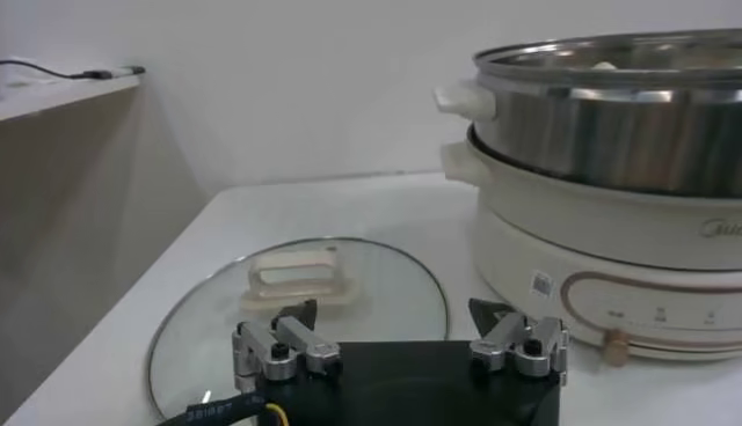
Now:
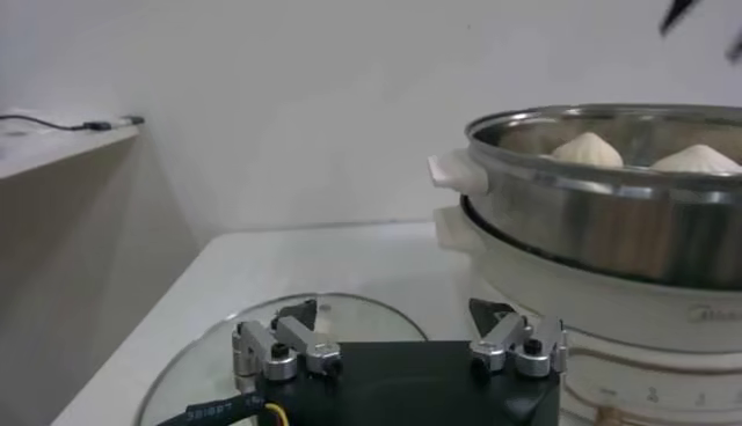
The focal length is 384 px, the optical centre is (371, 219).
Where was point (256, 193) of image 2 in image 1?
[261, 145]
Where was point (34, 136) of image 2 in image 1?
[35, 85]
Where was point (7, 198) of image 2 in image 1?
[14, 153]
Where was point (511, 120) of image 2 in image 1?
[521, 54]
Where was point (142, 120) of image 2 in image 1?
[143, 70]
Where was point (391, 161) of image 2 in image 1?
[397, 109]
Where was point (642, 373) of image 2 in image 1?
[652, 293]
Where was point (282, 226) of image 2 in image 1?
[288, 179]
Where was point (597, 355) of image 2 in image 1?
[606, 278]
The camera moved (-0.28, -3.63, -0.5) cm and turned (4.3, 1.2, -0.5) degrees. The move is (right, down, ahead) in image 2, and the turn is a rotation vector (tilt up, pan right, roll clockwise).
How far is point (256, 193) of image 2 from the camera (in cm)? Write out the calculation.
In image 1: (261, 145)
Lens distortion: small
Corrected for the turn = (261, 145) rotated by (-4.3, -1.2, 0.5) degrees = (254, 173)
Disparity in y = 173 - 193 = -20 px
Pixels from centre = 173 - 219 = -46 px
Depth = (focal length * move down - pixels from centre * move ahead) / disparity = (384 * (-3.63) - (-46) * (-0.5)) / (-20) = (-1393.92 - 23) / (-20) = -1416.92 / (-20) = 70.8 cm
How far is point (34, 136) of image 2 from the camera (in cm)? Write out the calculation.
In image 1: (35, 85)
Lens distortion: small
Corrected for the turn = (35, 85) rotated by (-4.3, -1.2, 0.5) degrees = (30, 111)
Disparity in y = 111 - 136 = -25 px
Pixels from centre = 111 - 219 = -108 px
Depth = (focal length * move down - pixels from centre * move ahead) / disparity = (384 * (-3.63) - (-108) * (-0.5)) / (-25) = (-1393.92 - 54) / (-25) = -1447.92 / (-25) = 57.9 cm
